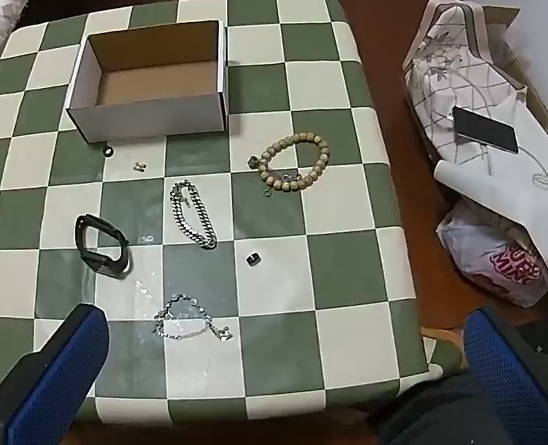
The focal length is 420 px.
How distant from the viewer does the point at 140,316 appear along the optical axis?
0.416 metres

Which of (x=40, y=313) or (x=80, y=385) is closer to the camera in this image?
(x=80, y=385)

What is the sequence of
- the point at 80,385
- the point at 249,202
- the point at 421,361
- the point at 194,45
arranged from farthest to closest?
the point at 194,45 → the point at 249,202 → the point at 421,361 → the point at 80,385

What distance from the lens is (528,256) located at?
68.6 centimetres

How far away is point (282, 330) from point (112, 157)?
0.283m

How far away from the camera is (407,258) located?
447 mm

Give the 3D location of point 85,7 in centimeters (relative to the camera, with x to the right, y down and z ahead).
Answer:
(-65.0, -71.6, 120.5)

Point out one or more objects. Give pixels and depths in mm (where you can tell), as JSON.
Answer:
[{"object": "black ring", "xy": [108, 151]}, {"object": "green-and-white checkered table", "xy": [344, 270], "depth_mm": 438}, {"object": "phone", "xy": [485, 131], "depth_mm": 791}, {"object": "black band", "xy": [101, 244]}, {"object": "empty white cardboard box", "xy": [151, 91]}, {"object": "thick silver chain", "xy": [193, 215]}]

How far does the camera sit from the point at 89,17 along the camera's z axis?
579mm

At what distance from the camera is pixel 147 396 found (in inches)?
15.17

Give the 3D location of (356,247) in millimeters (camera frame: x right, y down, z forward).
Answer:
(88, 28, 447)

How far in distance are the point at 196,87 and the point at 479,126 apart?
1.949ft

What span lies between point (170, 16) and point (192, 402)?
0.527m

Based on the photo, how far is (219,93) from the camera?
0.434 metres

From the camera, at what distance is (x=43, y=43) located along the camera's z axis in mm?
559

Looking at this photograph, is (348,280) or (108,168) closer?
(348,280)

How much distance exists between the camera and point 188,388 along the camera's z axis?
39.0 cm

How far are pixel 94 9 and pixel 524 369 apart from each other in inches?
58.99
